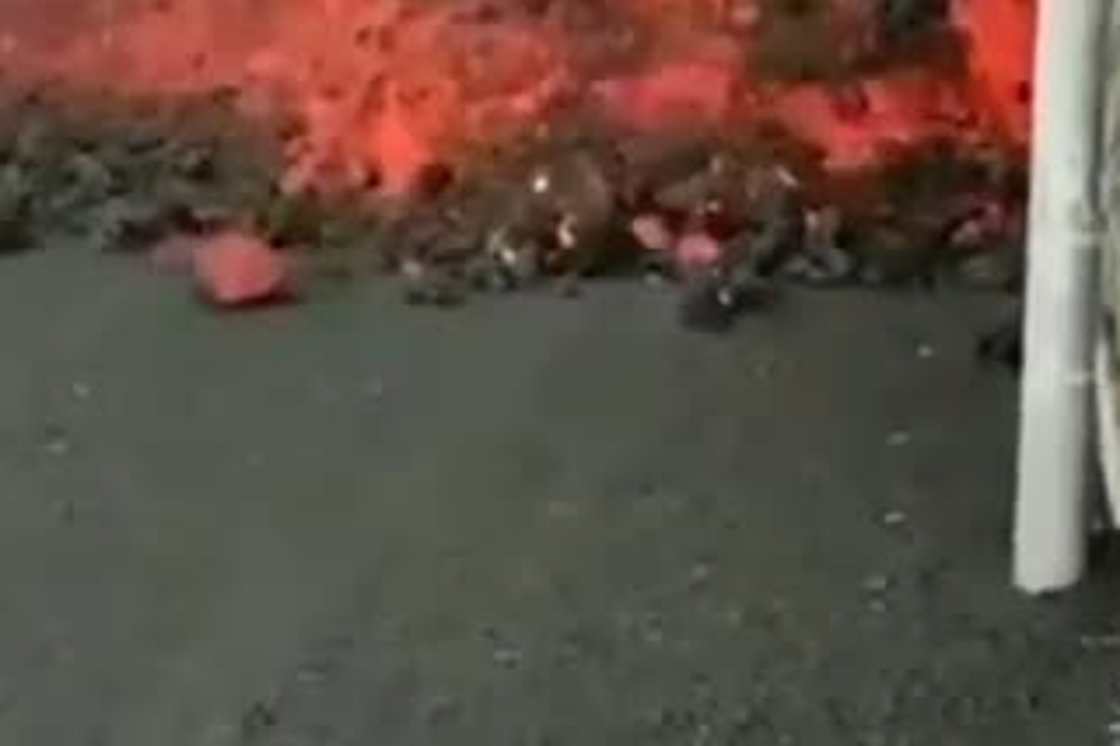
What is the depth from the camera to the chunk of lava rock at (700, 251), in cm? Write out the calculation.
Edges: (672, 252), (723, 252)
Real size across the line of sight ≈ 8.5 cm
Apparent size = 723 - 672 = 51 px
Focal length ≈ 2870 px
Distance from the camera = focal length × real size / apparent size = 2870 × 8.5 / 51 = 478.3 cm
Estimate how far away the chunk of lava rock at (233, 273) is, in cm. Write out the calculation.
Edges: (190, 268), (288, 268)
Real size across the line of sight ≈ 16.0 cm
Apparent size = 288 - 190 = 98 px
Distance from the camera = focal length × real size / apparent size = 2870 × 16.0 / 98 = 468.6 cm
